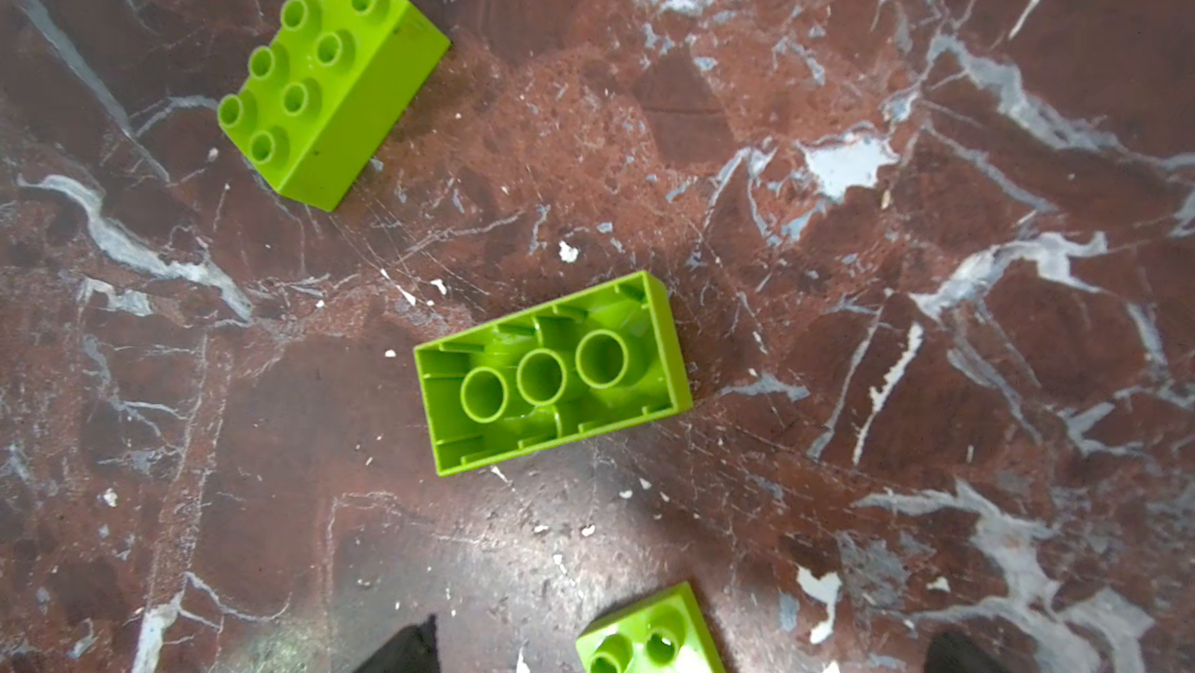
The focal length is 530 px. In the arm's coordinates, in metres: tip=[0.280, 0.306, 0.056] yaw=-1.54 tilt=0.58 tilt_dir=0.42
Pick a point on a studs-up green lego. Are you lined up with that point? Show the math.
Studs-up green lego: at (357, 48)
Spot straight below the gripper: (710, 567)
Offset right in the picture ≈ -0.094 m
Offset up in the picture ≈ 0.134 m
Picture right, in the arm's axes = (cos(yaw), sin(yaw)) = (cos(-1.54), sin(-1.54)) = (0.031, -1.000)
Picture up, in the arm's axes = (-sin(yaw), cos(yaw)) = (1.000, 0.031)
Move = offset right · picture right + offset up · picture up = -0.094 · (0.031, -1.000) + 0.134 · (1.000, 0.031) = (0.131, 0.098) m
New position = tip + move = (0.280, 0.306) + (0.131, 0.098) = (0.411, 0.404) m
Length of the move = √(0.131² + 0.098²) = 0.164 m
Lined up (within 0.02 m)? 0.164 ≥ 0.02, so no
